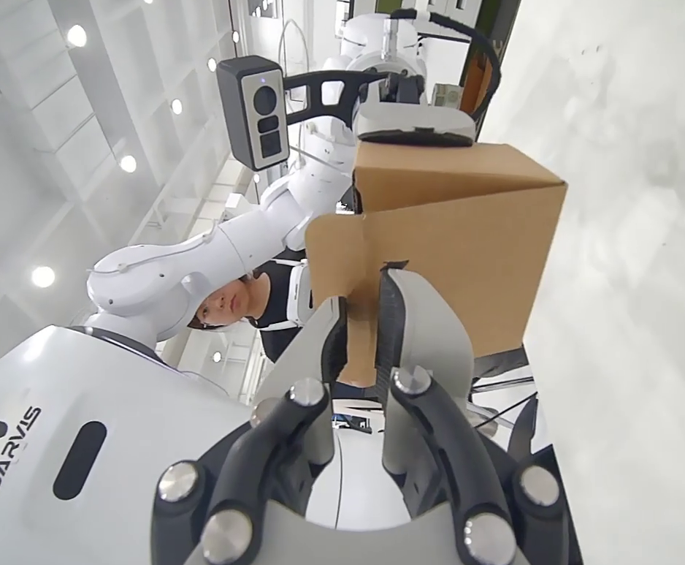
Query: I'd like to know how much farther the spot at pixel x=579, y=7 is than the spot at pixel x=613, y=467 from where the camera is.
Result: It's 6.3 centimeters deeper.
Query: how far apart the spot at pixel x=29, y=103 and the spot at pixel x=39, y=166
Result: Best guess: 59.3 centimeters.
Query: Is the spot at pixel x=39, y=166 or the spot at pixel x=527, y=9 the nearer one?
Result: The spot at pixel x=527, y=9, I think.
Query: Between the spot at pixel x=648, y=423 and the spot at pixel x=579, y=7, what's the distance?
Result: About 35.7 centimeters, straight-line.
